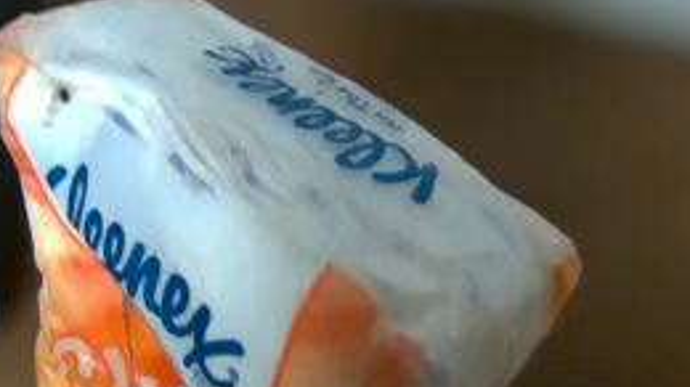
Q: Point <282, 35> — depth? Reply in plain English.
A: Roughly 27.7 cm from the viewpoint.
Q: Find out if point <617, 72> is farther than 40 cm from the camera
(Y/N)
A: N
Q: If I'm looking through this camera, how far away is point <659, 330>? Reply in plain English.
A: 26.1 cm, roughly.
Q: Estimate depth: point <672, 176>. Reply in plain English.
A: Around 28.0 cm.
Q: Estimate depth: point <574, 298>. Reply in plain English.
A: Somewhere near 26.0 cm.
